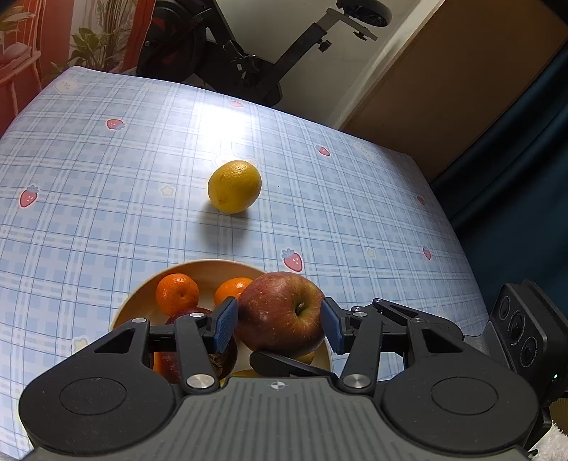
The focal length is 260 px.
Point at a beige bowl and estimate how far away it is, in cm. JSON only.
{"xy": [213, 264], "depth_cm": 20.3}
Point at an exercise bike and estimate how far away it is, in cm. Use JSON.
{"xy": [249, 64], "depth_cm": 71.8}
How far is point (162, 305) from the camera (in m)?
0.169
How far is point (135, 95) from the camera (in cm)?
31.0
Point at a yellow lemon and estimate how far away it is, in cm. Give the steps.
Location: (234, 187)
Edges: (214, 206), (255, 166)
Size in the image = sqrt((255 - 214)^2 + (206 - 166)^2) = 57 px
Real size ≈ 5.7 cm
Depth = focal length * real size / size in the image = 260 * 5.7 / 57 = 26.0 cm
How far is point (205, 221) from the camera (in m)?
0.252
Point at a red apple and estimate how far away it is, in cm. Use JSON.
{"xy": [277, 312], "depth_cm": 12.9}
